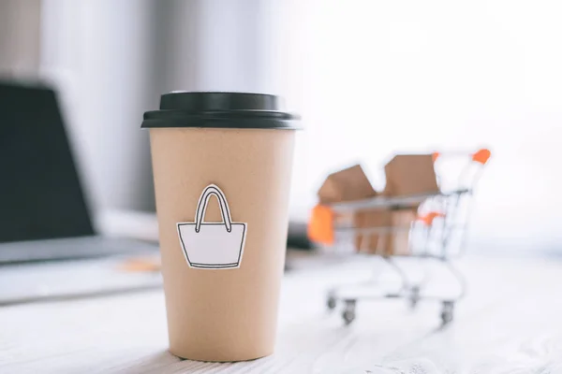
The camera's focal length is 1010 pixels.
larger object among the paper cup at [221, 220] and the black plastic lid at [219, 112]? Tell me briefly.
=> The paper cup, in real size.
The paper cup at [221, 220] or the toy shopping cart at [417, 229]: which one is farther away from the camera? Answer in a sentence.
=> The toy shopping cart sits farther back.
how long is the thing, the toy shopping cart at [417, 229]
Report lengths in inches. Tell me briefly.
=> close to 6.0in
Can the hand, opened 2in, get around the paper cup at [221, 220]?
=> No.
